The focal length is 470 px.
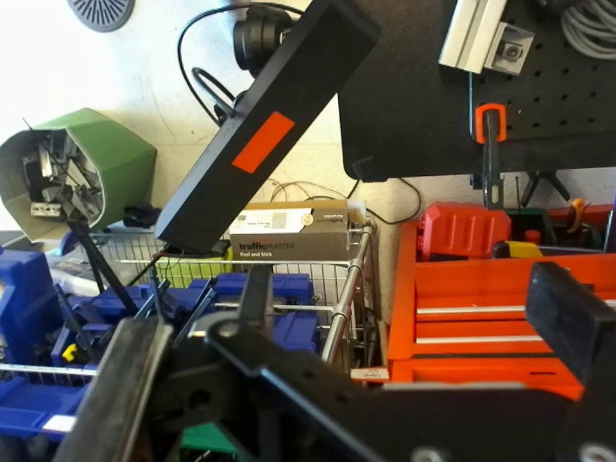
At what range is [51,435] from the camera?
26.41 inches

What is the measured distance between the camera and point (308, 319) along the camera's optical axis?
857 millimetres

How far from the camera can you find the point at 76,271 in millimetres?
1014

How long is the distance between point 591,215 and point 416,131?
727mm

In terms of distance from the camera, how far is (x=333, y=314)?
0.883 m

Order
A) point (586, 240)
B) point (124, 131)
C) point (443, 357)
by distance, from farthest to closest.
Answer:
point (124, 131) → point (586, 240) → point (443, 357)

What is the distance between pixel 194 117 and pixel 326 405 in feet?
4.581

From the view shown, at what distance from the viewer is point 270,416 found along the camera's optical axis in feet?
0.319

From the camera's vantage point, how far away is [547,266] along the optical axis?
148 mm

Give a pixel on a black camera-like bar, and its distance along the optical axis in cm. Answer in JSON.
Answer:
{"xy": [267, 129], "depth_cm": 27.2}

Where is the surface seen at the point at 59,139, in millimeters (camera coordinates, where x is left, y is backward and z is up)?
(705, -1362, 260)

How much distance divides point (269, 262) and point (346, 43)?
3.282 ft

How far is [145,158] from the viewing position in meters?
1.441

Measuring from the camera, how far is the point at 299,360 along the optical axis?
93mm

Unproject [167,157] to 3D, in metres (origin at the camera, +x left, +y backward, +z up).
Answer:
(0.428, -1.454, 0.225)

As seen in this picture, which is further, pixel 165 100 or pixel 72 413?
pixel 165 100

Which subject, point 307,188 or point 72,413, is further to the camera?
point 307,188

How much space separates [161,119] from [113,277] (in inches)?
29.75
